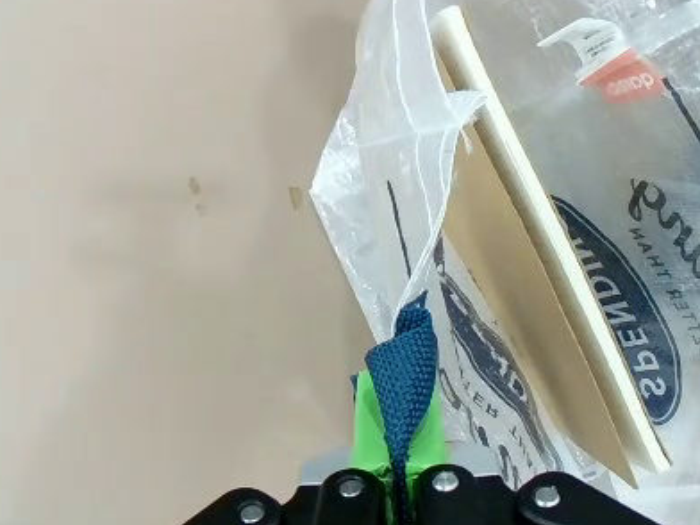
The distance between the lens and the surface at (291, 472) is 0.374 m.
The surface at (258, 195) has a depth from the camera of 0.372 m.
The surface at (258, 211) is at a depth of 0.372 m.
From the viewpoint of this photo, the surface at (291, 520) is 0.104 m away.
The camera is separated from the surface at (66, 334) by 0.367 m.
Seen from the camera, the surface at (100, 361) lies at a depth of 0.368 m.
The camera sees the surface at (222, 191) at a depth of 0.371 m.
